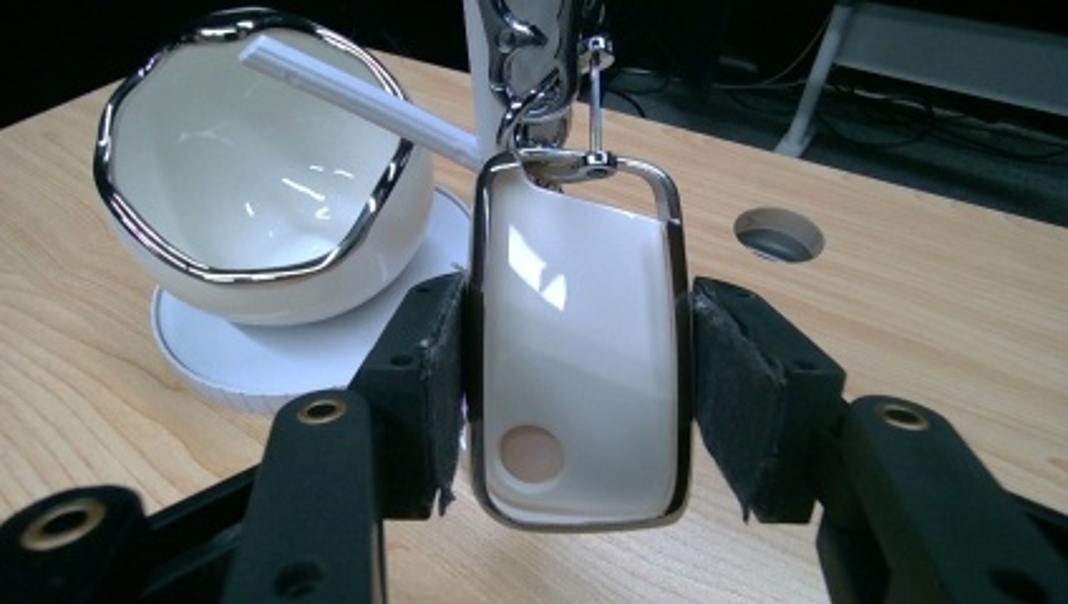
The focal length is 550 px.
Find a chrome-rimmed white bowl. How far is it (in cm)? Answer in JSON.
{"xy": [268, 195], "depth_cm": 27.6}
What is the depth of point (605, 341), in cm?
9.4
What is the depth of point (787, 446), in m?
0.07
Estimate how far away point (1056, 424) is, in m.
0.23
